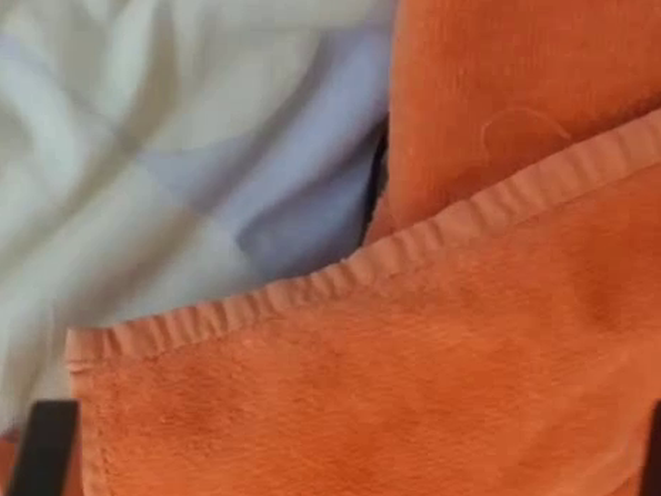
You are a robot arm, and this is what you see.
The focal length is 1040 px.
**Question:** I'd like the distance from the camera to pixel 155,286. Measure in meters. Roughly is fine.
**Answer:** About 0.32 m.

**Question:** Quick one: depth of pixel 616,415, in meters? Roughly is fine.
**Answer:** Estimated at 0.30 m.

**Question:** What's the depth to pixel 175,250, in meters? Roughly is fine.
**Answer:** It's about 0.32 m away.

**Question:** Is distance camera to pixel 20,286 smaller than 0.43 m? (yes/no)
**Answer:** Yes

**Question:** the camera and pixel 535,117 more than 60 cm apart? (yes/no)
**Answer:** No

